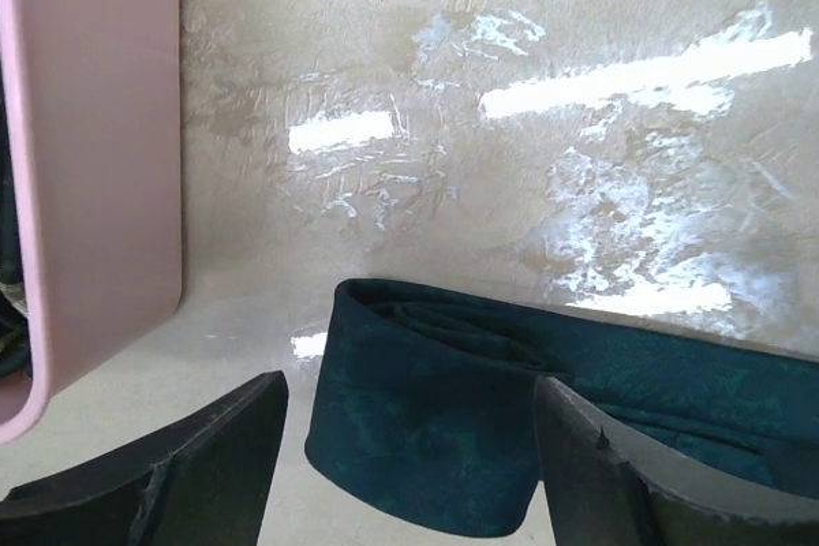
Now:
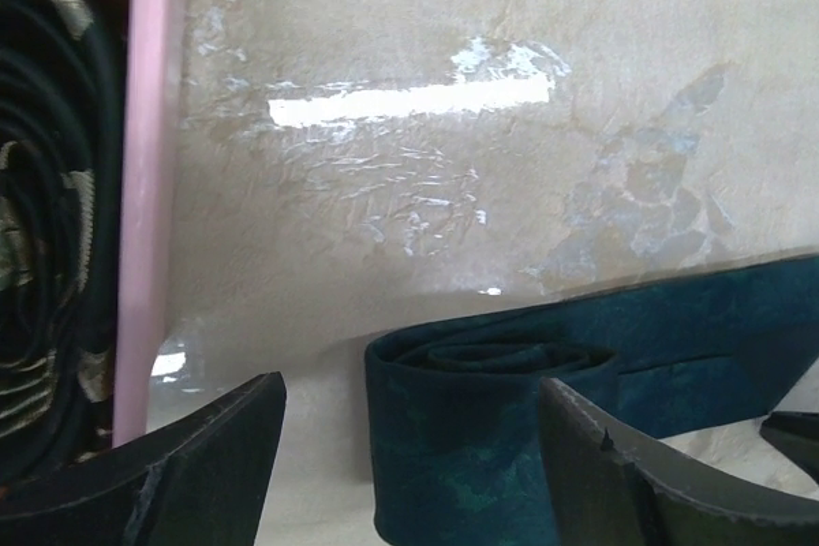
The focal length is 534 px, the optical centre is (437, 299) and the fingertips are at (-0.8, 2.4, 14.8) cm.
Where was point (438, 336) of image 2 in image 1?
[411, 298]
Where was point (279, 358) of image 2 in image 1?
[272, 316]
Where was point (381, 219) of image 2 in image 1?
[353, 195]
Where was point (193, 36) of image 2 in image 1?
[195, 49]
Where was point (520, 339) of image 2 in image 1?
[486, 326]
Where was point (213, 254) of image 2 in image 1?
[219, 227]
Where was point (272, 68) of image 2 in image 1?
[254, 68]
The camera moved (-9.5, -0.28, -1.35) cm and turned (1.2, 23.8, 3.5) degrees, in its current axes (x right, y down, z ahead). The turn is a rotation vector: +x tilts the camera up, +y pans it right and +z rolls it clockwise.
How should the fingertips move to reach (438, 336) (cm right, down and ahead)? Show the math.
Same point in image 1: (411, 298)
Lens distortion: small
Without the rotation = (411, 298) rotated by (-1.2, -23.8, -3.5) degrees = (170, 319)
Parallax in x = 170 − 438 = -268 px
Pixels from centre = 170 − 437 = -267 px
Depth = (focal length × move right − pixels from centre × move ahead) / parallax = (534 × (-9.5) − (-267) × (-1.35)) / (-268) = (-5073 − 360.45) / (-268) = -5433.45 / (-268) = 20.3 cm
Right of the camera = (x − centre x) × depth / focal length = (438 − 437) × 20.3 / 534 = 0.0 cm
Down from the camera = (y − centre y) × depth / focal length = (336 − 299) × 20.3 / 534 = 1.4 cm
From the fingertips = (right, down, depth) − fingertips = (0.0, 1.4, 20.3) − (-0.8, 2.4, 14.8) = (0.8, -1.0, 5.5) cm
Between the fingers? no
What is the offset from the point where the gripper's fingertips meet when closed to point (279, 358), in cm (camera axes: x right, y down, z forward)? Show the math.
Same point in image 1: (272, 316)
Lens distortion: small
Without the rotation = (272, 316) rotated by (-1.2, -23.8, -3.5) degrees = (-25, 354)
Parallax in x = -25 − 279 = -304 px
Pixels from centre = -25 − 437 = -462 px
Depth = (focal length × move right − pixels from centre × move ahead) / parallax = (534 × (-9.5) − (-462) × (-1.35)) / (-304) = (-5073 − 623.7) / (-304) = -5696.7 / (-304) = 18.7 cm
Right of the camera = (x − centre x) × depth / focal length = (279 − 437) × 18.7 / 534 = -5.5 cm
Down from the camera = (y − centre y) × depth / focal length = (358 − 299) × 18.7 / 534 = 2.1 cm
From the fingertips = (right, down, depth) − fingertips = (-5.5, 2.1, 18.7) − (-0.8, 2.4, 14.8) = (-4.7, -0.3, 3.9) cm
Between the fingers? no
